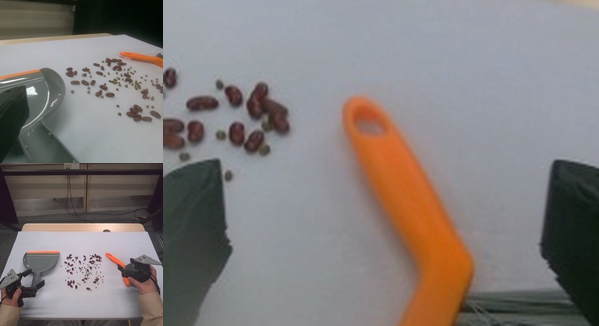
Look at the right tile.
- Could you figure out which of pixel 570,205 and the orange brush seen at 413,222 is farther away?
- The orange brush seen at 413,222.
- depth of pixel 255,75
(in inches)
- 10.7 in.
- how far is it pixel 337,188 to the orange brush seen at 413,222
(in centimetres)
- 4.4 cm.
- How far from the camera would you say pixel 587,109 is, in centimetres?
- 25.5 cm.
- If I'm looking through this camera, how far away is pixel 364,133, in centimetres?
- 23.1 cm.
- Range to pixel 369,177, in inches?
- 8.3 in.
